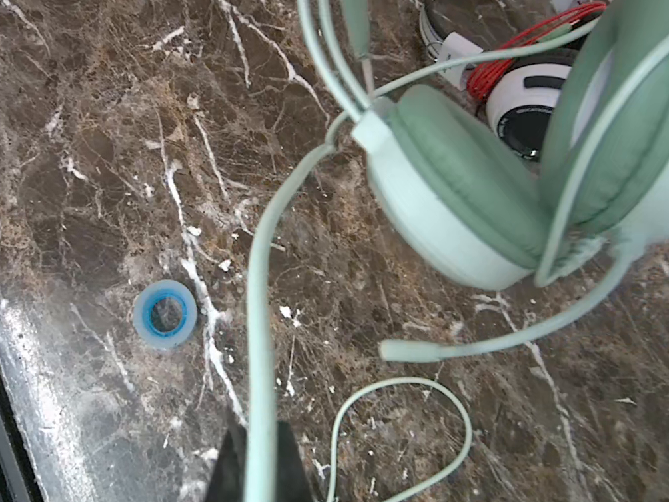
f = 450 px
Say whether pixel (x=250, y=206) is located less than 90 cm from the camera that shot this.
yep
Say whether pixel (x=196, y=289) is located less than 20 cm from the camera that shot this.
nope
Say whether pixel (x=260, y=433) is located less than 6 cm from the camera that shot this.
nope
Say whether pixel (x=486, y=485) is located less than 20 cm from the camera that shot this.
nope
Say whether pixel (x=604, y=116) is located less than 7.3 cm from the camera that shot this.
nope
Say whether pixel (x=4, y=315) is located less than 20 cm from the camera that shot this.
nope
